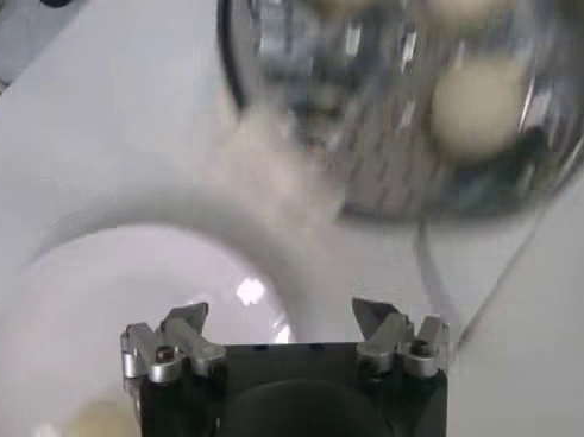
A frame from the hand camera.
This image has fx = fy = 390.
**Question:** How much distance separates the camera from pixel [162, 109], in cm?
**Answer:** It's roughly 41.5 centimetres from the lens.

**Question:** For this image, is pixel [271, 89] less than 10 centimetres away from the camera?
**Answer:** no

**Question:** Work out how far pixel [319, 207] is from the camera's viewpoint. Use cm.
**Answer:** Its depth is about 25.8 centimetres.

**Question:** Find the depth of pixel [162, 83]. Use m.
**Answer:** 0.414 metres, roughly.

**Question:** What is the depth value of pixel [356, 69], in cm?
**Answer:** Close to 31.6 centimetres.

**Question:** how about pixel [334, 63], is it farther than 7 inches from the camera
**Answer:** yes

